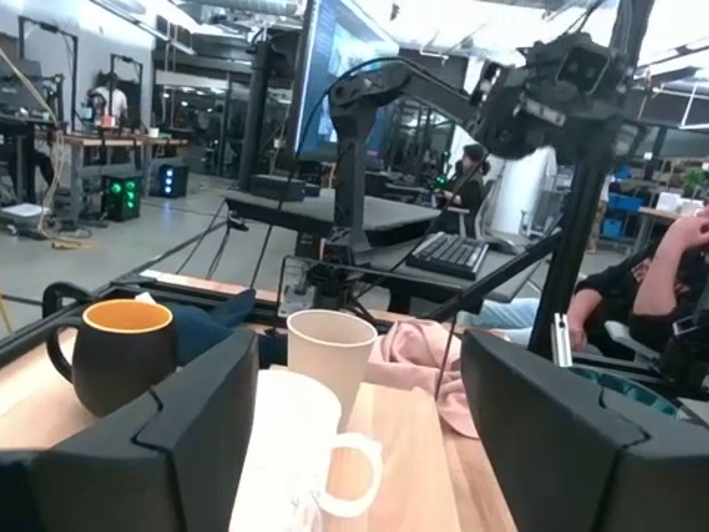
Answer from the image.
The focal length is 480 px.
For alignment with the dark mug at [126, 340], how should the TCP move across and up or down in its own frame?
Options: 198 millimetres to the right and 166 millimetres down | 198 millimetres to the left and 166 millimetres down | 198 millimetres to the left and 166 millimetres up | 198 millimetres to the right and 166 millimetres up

198 millimetres to the left and 166 millimetres down

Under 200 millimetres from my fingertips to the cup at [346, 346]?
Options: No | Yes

No

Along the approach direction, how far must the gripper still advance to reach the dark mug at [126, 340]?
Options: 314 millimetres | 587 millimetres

314 millimetres

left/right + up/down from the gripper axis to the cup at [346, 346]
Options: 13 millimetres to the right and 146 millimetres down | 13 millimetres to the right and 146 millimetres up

13 millimetres to the right and 146 millimetres down

